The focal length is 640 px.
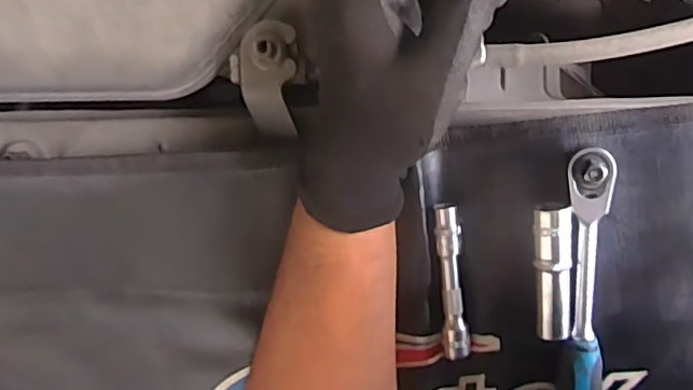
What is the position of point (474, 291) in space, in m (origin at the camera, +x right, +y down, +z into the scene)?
(0.080, 0.059, 0.386)

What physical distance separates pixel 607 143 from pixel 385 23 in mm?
151

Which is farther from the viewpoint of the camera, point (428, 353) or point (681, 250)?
point (428, 353)

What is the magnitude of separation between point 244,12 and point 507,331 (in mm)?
242

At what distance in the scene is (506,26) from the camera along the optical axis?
102.0 centimetres

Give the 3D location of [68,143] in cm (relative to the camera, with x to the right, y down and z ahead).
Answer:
(-17.8, -3.4, 44.3)

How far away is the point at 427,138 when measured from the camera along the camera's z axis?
0.996 ft

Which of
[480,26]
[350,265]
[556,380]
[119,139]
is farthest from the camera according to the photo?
[119,139]

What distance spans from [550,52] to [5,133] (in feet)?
1.16

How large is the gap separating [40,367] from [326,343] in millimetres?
238

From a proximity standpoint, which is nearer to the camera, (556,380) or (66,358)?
(556,380)

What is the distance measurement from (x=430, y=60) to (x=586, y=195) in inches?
5.09

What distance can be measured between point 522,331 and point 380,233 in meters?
0.11

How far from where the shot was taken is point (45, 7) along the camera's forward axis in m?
0.36

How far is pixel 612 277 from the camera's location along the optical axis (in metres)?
0.36

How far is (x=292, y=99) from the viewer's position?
1.227ft

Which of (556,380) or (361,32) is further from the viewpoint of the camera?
(556,380)

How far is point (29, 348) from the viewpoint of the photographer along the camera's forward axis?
46.6 centimetres

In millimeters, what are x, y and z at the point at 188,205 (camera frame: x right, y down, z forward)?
(-94, 6, 407)

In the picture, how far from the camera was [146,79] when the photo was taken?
1.231 ft

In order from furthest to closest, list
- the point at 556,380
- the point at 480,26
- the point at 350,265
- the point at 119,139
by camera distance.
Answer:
1. the point at 119,139
2. the point at 556,380
3. the point at 350,265
4. the point at 480,26

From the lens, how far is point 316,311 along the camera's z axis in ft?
1.10

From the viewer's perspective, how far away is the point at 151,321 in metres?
0.44
